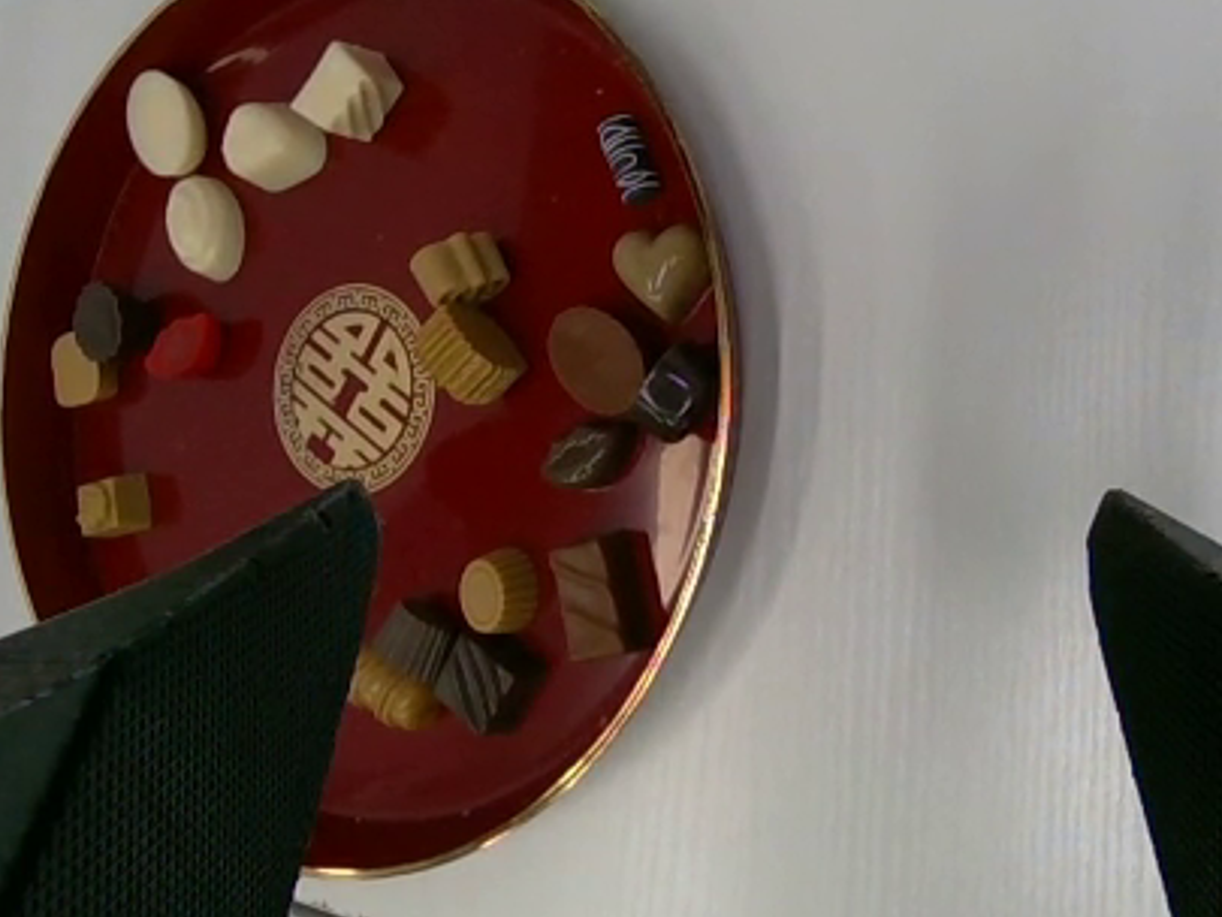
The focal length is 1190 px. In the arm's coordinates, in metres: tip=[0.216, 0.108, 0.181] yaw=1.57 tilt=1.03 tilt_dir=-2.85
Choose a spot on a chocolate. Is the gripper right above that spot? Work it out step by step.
Chocolate: pixel (466, 354)
Going straight down, the gripper lands at: (1031, 492)
Error right in the image ≈ -0.154 m
Error up in the image ≈ 0.038 m
Image right, in the arm's axes = (cos(yaw), sin(yaw)) = (cos(1.57), sin(1.57)) = (0.001, 1.000)
Image up, in the arm's axes = (-sin(yaw), cos(yaw)) = (-1.000, 0.001)
Move = error right × image right + error up × image up = -0.154 × (0.001, 1.000) + 0.038 × (-1.000, 0.001) = (-0.038, -0.154) m
New position = tip + move = (0.216, 0.108) + (-0.038, -0.154) = (0.178, -0.046) m
Length of the move = √((-0.038)² + (-0.154)²) = 0.159 m
Lined up (within 0.02 m)? 0.159 ≥ 0.02, so no
